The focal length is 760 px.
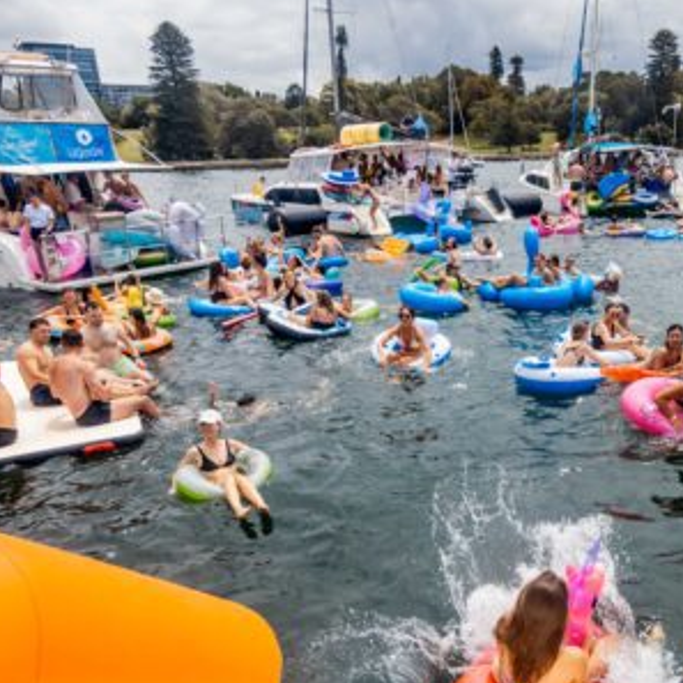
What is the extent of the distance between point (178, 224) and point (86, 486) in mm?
12896

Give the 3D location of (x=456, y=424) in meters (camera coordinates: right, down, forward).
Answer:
(1.49, 1.07, 9.69)

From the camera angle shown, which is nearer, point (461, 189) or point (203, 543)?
point (203, 543)

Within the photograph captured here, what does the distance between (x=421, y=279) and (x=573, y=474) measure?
10.1 metres

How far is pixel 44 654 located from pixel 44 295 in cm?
1756

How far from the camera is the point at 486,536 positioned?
6.58 metres

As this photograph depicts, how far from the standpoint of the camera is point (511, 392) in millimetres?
10646

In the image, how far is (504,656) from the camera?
353 cm

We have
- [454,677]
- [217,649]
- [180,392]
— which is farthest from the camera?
[180,392]

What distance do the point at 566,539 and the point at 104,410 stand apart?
581cm

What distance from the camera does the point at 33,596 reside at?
2.09 meters

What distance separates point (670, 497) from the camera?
6899 millimetres

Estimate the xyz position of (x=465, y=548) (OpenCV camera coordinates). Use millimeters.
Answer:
(1078, 1804, 6405)

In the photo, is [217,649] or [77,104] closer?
[217,649]

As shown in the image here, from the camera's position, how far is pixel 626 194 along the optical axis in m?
29.5

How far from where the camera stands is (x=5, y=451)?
8.91 metres

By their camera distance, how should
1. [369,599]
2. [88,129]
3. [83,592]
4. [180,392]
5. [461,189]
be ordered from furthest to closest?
[461,189] > [88,129] > [180,392] > [369,599] > [83,592]

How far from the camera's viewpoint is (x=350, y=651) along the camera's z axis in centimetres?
503

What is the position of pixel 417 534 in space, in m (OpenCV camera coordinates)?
(0.69, 1.75, 6.75)

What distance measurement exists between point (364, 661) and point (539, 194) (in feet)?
104

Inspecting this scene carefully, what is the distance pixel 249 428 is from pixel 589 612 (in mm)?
6354

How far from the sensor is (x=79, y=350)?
34.7 ft

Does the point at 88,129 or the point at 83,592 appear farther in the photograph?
the point at 88,129
